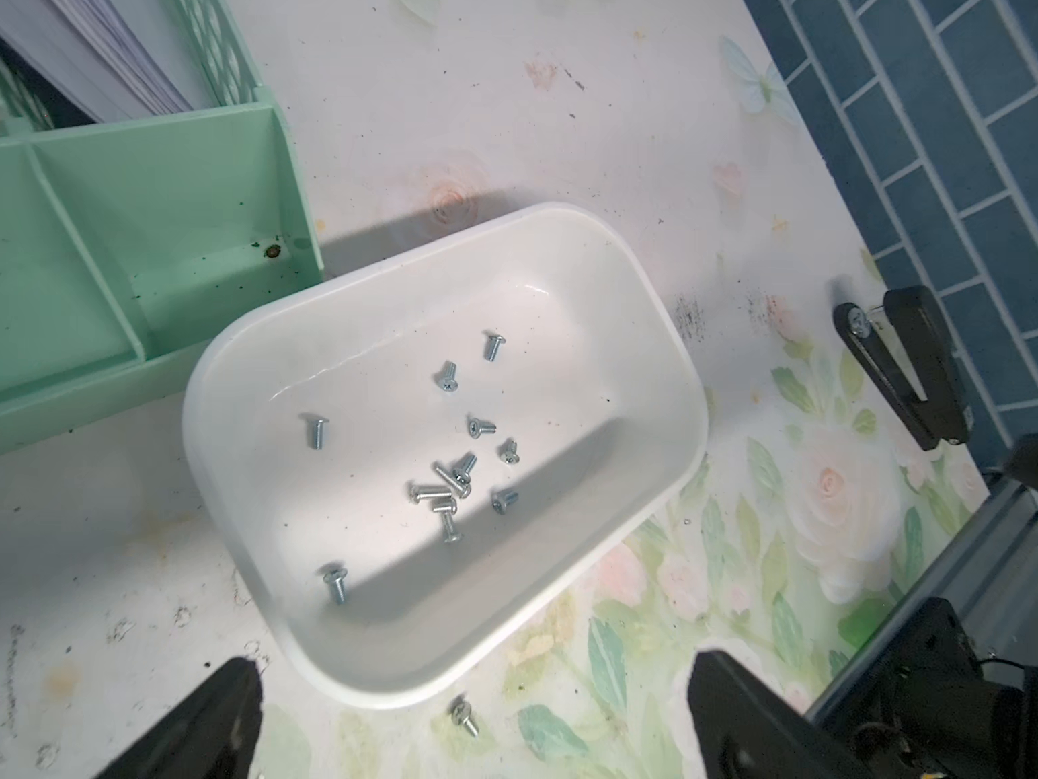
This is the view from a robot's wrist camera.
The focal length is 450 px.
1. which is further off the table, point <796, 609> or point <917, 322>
point <917, 322>
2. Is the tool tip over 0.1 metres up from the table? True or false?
true
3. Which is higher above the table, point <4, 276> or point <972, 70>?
point <972, 70>
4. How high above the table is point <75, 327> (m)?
roughly 0.027 metres
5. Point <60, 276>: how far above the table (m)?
roughly 0.030 metres
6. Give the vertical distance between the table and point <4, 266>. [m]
roughly 0.033 metres
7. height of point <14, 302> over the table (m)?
roughly 0.028 metres
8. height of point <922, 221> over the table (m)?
roughly 0.025 metres
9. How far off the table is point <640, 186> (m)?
roughly 0.000 metres
